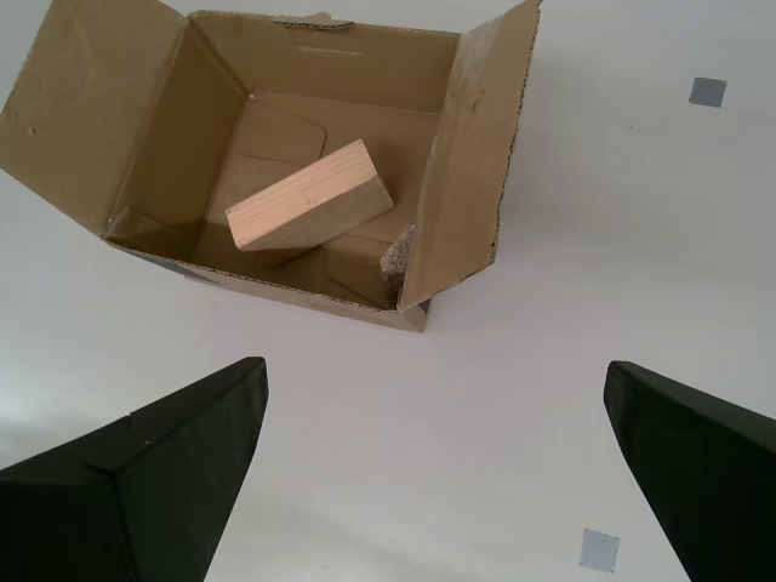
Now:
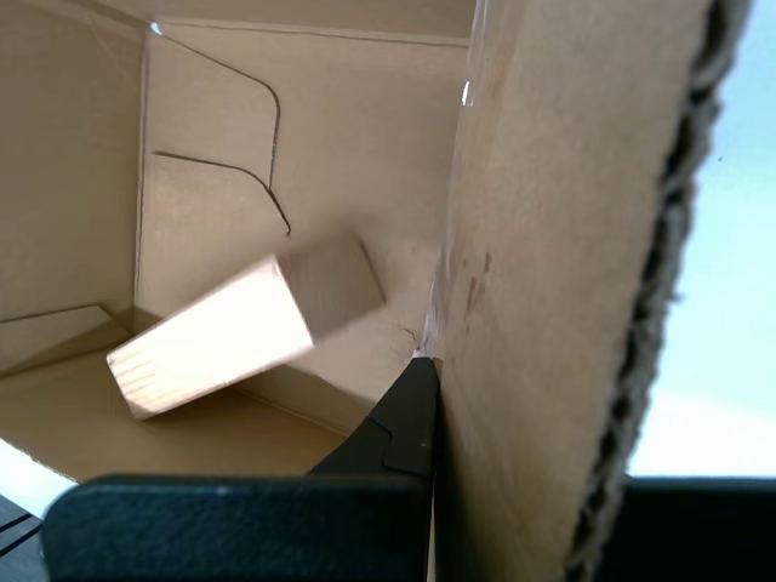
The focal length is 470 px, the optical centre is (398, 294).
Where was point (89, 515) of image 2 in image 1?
on the gripper
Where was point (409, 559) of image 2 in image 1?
on the gripper
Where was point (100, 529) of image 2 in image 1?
on the gripper
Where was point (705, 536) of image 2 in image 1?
on the gripper
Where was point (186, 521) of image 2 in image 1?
on the gripper
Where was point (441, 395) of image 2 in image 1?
on the gripper
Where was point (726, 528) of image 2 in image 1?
on the gripper
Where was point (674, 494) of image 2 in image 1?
on the gripper
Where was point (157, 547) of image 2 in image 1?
on the gripper
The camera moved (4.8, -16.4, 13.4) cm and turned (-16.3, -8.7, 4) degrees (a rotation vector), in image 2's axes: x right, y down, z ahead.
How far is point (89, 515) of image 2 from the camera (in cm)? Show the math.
In image 1: it moves with the camera, so can't triangulate
Depth by eye ≈ 3.3 cm
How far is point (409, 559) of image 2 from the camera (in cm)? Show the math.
In image 1: it moves with the camera, so can't triangulate
Depth by eye ≈ 3.5 cm
